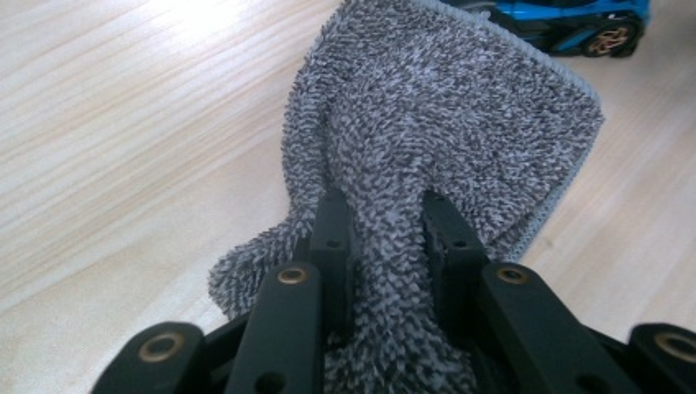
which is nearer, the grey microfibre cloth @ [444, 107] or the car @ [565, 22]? grey microfibre cloth
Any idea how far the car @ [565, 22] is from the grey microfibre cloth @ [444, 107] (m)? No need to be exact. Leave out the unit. 0.12
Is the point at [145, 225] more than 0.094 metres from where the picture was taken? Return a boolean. True
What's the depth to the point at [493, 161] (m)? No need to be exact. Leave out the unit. 0.10
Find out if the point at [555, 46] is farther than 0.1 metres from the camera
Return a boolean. True
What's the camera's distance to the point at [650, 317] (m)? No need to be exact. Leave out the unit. 0.14
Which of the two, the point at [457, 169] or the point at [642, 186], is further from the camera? point at [642, 186]
